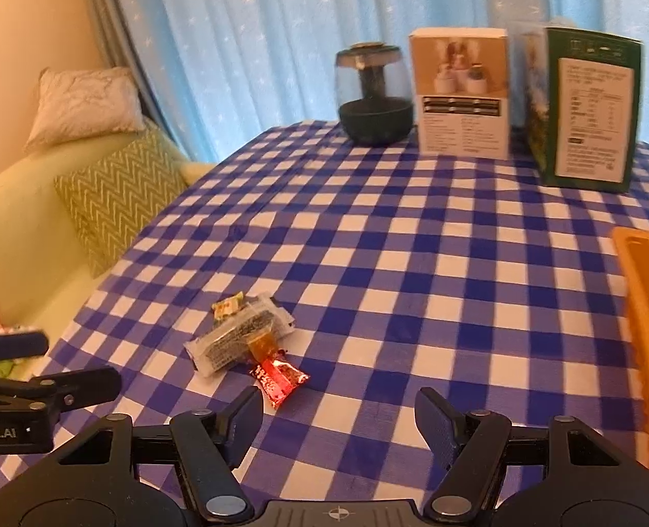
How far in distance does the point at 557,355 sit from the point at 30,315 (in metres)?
1.426

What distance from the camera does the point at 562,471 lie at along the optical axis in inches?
2.21

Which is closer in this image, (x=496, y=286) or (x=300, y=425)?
(x=300, y=425)

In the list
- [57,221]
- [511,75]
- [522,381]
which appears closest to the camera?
[522,381]

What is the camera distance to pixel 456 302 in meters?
0.305

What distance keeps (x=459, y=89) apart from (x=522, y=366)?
0.391 m

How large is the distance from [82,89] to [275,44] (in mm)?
777

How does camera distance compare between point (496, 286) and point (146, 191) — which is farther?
point (146, 191)

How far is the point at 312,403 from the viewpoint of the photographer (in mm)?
257

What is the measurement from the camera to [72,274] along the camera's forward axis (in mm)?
1159

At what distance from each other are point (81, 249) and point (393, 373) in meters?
1.292

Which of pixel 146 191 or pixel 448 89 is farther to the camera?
pixel 146 191

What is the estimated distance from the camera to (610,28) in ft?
1.465

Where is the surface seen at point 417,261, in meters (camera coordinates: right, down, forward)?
(0.087, -0.002, 0.355)

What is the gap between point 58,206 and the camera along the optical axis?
1069 mm

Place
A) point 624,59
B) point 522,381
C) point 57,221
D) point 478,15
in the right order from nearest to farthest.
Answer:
point 522,381 < point 624,59 < point 478,15 < point 57,221

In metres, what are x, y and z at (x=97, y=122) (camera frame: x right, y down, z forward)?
(-0.791, -0.513, 1.120)

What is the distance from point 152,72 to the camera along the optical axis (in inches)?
48.48

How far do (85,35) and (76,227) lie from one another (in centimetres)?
89.3

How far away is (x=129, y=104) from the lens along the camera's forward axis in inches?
47.37

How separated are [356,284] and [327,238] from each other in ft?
0.275

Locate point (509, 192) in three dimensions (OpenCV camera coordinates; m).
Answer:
(0.220, -0.090, 0.421)

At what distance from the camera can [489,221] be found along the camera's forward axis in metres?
0.383
